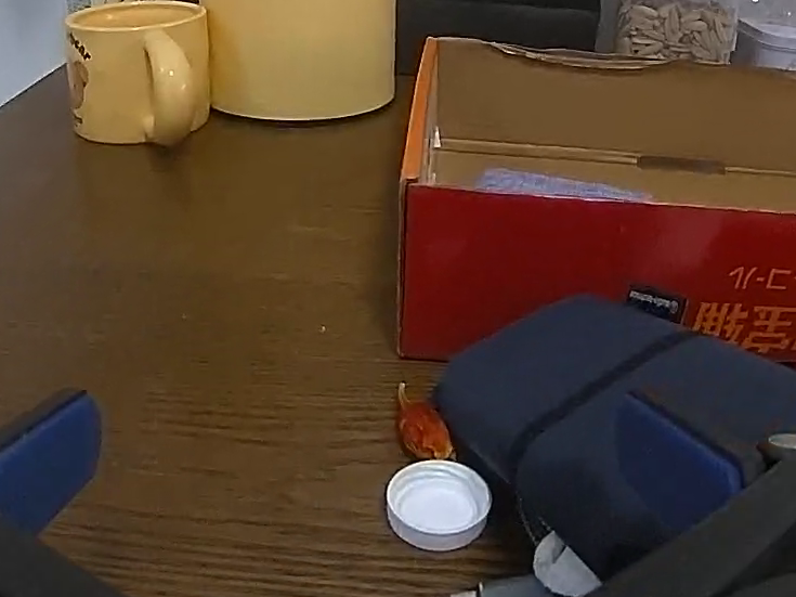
**Which of the yellow mug or the white bottle cap at pixel (436, 505) would need the larger backdrop to be photographed in full?**
The yellow mug

**Should I advise someone starting from the white bottle cap at pixel (436, 505) to search to the right in the image for the yellow mug?**
No

**Would a sleeve tailored to the white bottle cap at pixel (436, 505) be too loose on the yellow mug?**
No

**The arm nudges the white bottle cap at pixel (436, 505) directly toward the yellow mug. In which image direction does the white bottle cap at pixel (436, 505) move, left or right?**
Left

**Would the yellow mug need a longer hook than the white bottle cap at pixel (436, 505) to pull it in to the camera?**
Yes

**If the lens is focused on the yellow mug, should I tell the photographer to turn the focus nearer or farther to sharpen the white bottle cap at pixel (436, 505)?**
Nearer

